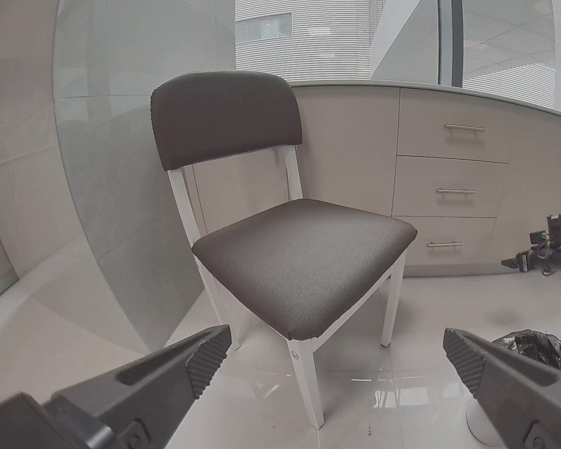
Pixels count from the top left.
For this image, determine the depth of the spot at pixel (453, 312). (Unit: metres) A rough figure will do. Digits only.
0.68

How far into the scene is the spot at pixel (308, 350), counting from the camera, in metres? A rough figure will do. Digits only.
0.30

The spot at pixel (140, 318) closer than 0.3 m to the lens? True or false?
false

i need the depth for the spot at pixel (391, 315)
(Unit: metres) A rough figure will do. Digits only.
0.57

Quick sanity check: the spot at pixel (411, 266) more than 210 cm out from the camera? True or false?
false

